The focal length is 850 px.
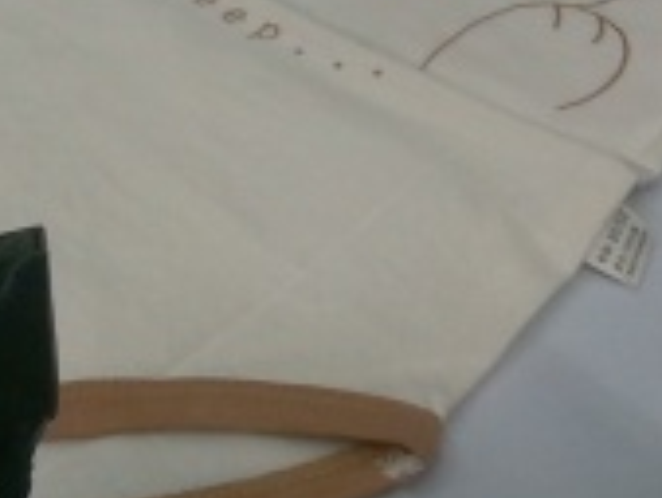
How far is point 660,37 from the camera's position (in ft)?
0.866

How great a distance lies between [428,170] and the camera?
216mm

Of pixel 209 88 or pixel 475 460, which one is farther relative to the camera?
pixel 209 88

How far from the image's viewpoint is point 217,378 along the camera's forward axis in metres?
0.172

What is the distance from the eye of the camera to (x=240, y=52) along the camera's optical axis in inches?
10.00

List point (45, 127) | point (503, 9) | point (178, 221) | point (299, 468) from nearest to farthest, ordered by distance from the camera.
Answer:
point (299, 468)
point (178, 221)
point (45, 127)
point (503, 9)

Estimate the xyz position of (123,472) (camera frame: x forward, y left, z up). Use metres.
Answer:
(0.157, 0.038, -0.041)

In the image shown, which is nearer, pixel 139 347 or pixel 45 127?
pixel 139 347

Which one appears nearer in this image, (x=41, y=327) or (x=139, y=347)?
(x=41, y=327)

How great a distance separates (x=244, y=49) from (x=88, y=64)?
47mm

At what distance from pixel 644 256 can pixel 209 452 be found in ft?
0.354

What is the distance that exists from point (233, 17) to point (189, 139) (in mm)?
62

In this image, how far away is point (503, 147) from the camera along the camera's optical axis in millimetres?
222

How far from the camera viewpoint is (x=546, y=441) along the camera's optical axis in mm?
163

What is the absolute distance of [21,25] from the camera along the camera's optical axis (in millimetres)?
265

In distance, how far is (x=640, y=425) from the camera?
0.546ft

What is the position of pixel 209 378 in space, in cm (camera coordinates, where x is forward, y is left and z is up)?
(17.2, 2.5, -2.6)

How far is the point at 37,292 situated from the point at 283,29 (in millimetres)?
201

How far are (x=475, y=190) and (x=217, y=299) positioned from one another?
0.231 ft

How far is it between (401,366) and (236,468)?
3.9cm

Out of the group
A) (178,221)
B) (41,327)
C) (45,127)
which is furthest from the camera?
(45,127)

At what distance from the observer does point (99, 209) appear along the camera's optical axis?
0.676ft

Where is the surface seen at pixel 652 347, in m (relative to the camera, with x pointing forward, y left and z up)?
(0.179, -0.067, -0.020)
